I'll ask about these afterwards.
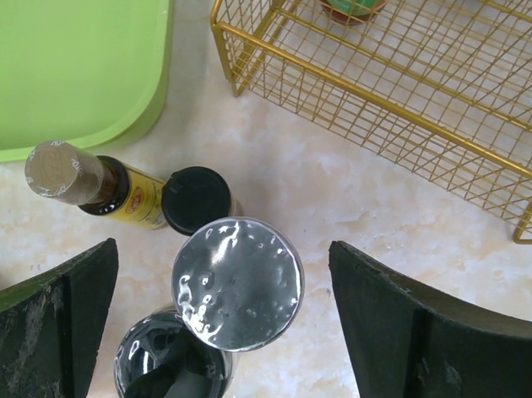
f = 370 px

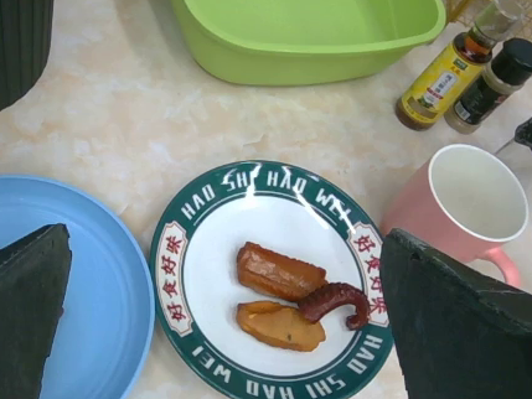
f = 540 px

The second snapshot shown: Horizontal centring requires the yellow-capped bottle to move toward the left.
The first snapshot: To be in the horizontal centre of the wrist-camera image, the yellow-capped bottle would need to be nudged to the right.
